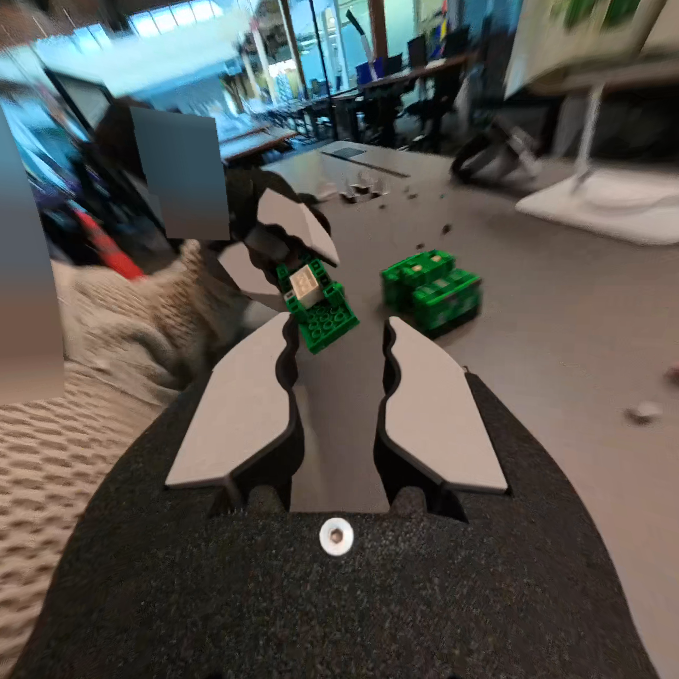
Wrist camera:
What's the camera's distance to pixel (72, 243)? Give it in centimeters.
312.2 cm

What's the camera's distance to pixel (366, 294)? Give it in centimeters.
41.2 cm

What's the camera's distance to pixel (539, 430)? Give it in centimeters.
22.0 cm

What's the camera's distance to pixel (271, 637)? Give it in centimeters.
3.9 cm

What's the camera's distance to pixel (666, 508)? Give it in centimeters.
17.0 cm

